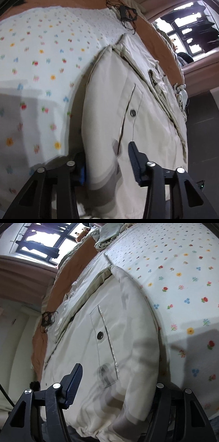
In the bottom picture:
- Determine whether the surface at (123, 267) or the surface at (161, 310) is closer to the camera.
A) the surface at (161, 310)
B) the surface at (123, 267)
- A)
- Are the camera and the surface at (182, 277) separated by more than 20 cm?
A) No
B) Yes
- A)
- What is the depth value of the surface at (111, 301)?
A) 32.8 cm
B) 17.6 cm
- B)
